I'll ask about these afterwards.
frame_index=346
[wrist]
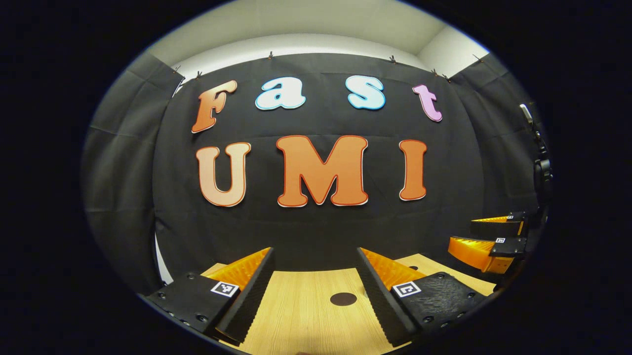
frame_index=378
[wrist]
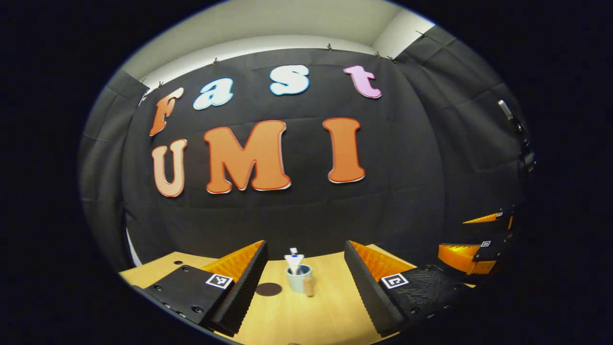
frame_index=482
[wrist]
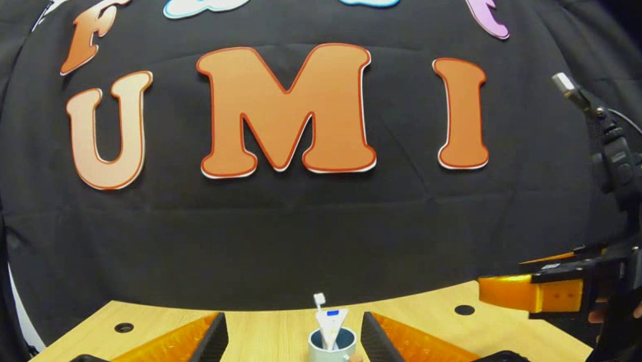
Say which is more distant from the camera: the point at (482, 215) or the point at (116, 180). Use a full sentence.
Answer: Comparing the point at (482, 215) with the point at (116, 180), the object at greater depth is the point at (482, 215).
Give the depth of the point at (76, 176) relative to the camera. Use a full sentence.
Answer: The point at (76, 176) has a depth from the camera of 510 mm.
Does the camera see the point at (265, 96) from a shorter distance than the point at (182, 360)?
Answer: no
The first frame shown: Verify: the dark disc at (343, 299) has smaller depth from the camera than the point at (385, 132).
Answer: yes
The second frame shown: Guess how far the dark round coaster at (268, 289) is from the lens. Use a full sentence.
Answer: The image puts the dark round coaster at (268, 289) at a depth of 395 mm.
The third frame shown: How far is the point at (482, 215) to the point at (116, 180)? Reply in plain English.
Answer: Straight-line distance, the point at (482, 215) to the point at (116, 180): 989 mm.
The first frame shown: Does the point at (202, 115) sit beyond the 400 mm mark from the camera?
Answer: yes
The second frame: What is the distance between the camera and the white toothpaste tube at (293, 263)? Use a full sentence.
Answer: Measured from the camera, the white toothpaste tube at (293, 263) is 395 mm away.
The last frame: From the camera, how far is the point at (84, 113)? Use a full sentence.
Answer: The scene depth at the point at (84, 113) is 492 mm.
